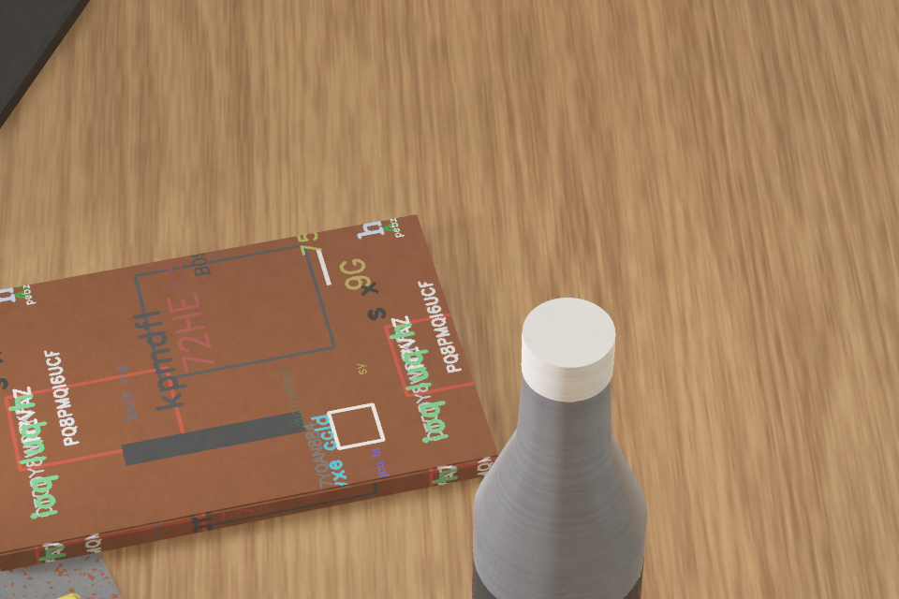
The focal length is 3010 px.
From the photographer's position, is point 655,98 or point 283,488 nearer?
point 283,488

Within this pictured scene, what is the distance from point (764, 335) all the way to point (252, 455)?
0.743 feet

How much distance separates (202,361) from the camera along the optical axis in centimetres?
125.0

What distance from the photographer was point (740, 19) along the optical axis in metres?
1.408

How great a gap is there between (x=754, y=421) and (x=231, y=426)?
0.215 m

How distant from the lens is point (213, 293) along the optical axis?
1276 millimetres

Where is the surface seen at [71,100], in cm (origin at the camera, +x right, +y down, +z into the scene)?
(-17.2, -9.1, 137.1)

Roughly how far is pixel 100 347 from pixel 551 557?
1.010 ft

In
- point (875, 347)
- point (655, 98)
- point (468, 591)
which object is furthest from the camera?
point (655, 98)

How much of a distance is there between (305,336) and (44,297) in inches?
4.46

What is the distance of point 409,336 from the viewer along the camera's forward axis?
49.60 inches

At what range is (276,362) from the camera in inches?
49.21

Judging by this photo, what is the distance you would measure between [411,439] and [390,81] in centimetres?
22.2

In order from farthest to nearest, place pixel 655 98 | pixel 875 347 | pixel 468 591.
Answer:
pixel 655 98
pixel 875 347
pixel 468 591

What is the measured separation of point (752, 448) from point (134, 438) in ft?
0.828

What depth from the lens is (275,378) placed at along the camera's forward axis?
124.4 cm

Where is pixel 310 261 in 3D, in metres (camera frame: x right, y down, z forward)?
(-0.059, -0.016, 1.288)

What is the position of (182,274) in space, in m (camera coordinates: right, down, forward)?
(-0.114, -0.011, 1.283)

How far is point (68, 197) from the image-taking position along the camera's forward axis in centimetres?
133.0

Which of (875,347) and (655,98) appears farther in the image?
(655,98)

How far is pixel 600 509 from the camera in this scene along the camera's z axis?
1009mm

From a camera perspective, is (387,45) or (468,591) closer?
(468,591)

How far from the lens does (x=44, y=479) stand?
120.8cm
